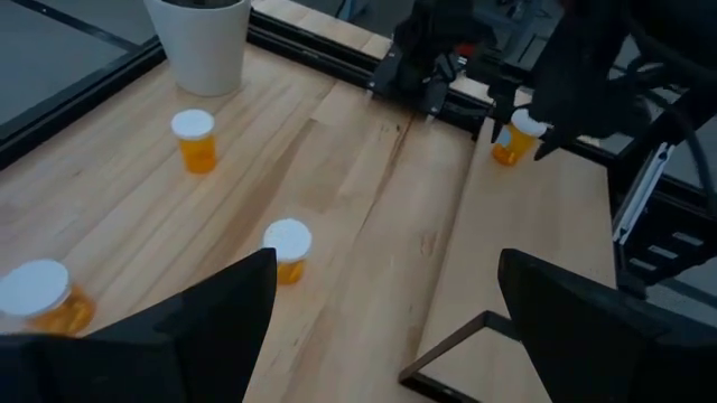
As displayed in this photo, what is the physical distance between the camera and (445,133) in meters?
0.592

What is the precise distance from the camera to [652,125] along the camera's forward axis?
0.513 meters

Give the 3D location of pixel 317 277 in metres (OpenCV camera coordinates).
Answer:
(-0.048, 0.080, 0.400)

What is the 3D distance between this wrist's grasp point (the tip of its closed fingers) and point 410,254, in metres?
0.337

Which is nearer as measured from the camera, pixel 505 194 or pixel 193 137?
pixel 193 137

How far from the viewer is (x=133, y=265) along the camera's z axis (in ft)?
1.204

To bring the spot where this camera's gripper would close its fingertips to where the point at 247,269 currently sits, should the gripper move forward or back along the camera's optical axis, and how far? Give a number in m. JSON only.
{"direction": "back", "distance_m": 0.022}

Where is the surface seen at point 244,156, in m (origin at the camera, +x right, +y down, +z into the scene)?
(-0.154, -0.065, 0.482)

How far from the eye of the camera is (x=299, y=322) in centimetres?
36.6

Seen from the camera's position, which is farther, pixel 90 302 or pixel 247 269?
pixel 90 302

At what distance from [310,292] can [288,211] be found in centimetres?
10.9

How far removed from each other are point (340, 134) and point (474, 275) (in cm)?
28.2

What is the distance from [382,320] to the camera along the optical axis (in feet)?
1.261

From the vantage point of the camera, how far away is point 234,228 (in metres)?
0.415

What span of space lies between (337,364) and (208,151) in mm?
283

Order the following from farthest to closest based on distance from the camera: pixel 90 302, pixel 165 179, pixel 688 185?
pixel 688 185 > pixel 165 179 > pixel 90 302

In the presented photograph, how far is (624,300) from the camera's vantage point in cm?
7.3

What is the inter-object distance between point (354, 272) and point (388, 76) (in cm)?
35.1

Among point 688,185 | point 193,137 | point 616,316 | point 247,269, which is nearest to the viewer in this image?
point 616,316

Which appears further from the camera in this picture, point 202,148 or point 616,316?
point 202,148

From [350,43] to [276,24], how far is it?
0.458ft

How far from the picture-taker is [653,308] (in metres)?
0.070

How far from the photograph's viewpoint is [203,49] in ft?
1.534

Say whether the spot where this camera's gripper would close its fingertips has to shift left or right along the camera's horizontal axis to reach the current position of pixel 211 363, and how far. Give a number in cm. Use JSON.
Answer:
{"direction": "left", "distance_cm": 3.8}

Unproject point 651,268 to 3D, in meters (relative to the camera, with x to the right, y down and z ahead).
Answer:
(0.537, 0.117, 0.662)

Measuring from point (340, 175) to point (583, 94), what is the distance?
292 mm

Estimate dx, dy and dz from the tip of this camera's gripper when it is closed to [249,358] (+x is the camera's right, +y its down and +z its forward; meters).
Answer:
(-0.037, 0.018, -0.023)
